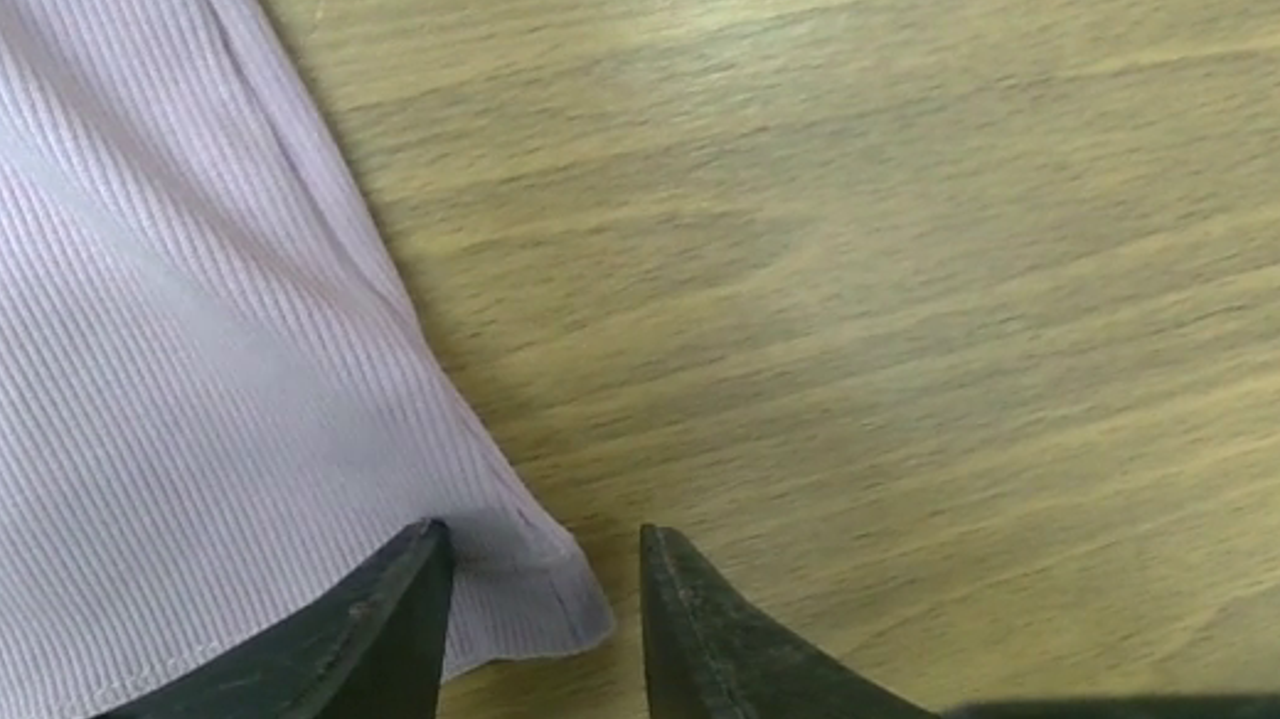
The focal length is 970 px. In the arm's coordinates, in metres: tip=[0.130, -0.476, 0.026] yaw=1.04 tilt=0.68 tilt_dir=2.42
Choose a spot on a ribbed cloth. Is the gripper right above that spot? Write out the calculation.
Ribbed cloth: at (116, 390)
Where the gripper would land: (540, 542)
Gap right in the picture ≈ -0.064 m
Gap up in the picture ≈ 0.025 m
Picture right, in the arm's axes = (cos(yaw), sin(yaw)) = (cos(1.04), sin(1.04)) = (0.506, 0.862)
Picture up, in the arm's axes = (-sin(yaw), cos(yaw)) = (-0.862, 0.506)
Move = gap right × picture right + gap up × picture up = -0.064 × (0.506, 0.862) + 0.025 × (-0.862, 0.506) = (-0.054, -0.043) m
Goal = tip + move = (0.130, -0.476) + (-0.054, -0.043) = (0.076, -0.519) m
Length of the move = √((-0.054)² + (-0.043)²) = 0.069 m
Lined up (within 0.02 m)? 0.069 ≥ 0.02, so no
